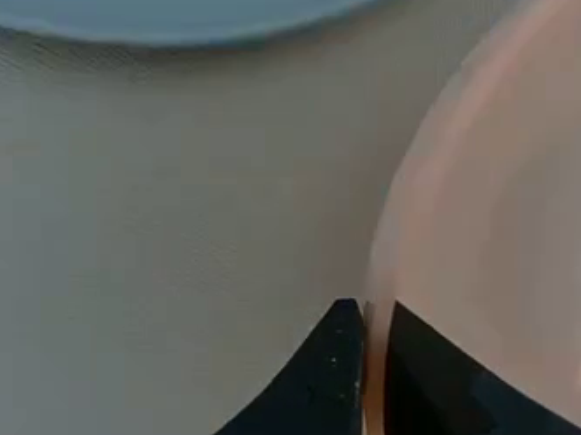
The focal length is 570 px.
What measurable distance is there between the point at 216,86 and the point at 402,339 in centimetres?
9.2

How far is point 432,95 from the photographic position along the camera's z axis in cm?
16.6

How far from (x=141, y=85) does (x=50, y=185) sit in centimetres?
3.4

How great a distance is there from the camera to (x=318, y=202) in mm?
160

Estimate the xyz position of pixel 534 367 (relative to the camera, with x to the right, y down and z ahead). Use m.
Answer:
(0.063, 0.039, 0.143)

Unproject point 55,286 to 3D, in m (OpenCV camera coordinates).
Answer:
(-0.059, 0.018, 0.145)

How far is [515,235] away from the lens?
0.139 metres

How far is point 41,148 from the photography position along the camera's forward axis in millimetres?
142

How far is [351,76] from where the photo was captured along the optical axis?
160 mm

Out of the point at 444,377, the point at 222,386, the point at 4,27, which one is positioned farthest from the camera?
the point at 222,386

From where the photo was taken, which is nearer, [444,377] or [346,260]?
[444,377]

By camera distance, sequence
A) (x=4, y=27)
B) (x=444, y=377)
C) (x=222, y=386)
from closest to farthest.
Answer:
(x=444, y=377)
(x=4, y=27)
(x=222, y=386)

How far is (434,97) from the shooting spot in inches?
6.55

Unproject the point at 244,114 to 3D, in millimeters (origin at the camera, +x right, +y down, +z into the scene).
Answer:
(-12, -27, 153)

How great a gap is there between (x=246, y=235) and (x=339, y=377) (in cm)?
8.8

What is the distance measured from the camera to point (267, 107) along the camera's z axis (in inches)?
6.09

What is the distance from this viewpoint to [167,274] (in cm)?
15.2

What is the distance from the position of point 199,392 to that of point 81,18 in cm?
9.9

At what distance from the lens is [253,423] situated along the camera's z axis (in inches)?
2.38

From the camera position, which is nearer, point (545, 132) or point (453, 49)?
point (545, 132)

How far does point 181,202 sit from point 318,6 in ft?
0.204

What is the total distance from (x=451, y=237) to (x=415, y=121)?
4.5cm

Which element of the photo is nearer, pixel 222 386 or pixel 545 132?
pixel 545 132
